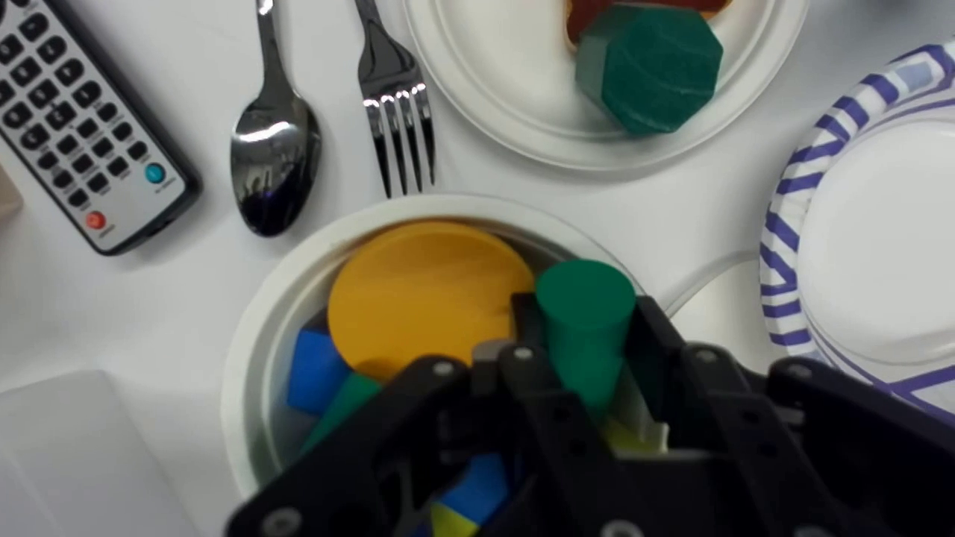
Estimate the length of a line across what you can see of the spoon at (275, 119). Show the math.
Real size ≈ 2.9 cm
Opposite edges: (242, 113), (319, 127)
Size in the image = √((319 − 242)² + (127 − 113)²) = 78 px
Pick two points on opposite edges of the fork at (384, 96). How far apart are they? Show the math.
Real size ≈ 2.5 cm
Opposite edges: (361, 101), (426, 88)
Size in the image = √((426 − 361)² + (101 − 88)²) = 66 px
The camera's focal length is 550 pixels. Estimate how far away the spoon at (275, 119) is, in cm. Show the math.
Depth = focal length × real size / size in the image = 550 × 2.9 / 78 = 20.4 cm
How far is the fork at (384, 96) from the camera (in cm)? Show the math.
Depth = focal length × real size / size in the image = 550 × 2.5 / 66 = 20.8 cm
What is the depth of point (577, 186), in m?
0.223
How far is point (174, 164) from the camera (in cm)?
20.8
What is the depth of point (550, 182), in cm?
22.3
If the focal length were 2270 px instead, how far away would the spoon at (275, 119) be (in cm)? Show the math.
Depth = focal length × real size / size in the image = 2270 × 2.9 / 78 = 84.4 cm
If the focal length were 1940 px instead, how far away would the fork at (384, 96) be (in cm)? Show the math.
Depth = focal length × real size / size in the image = 1940 × 2.5 / 66 = 73.5 cm
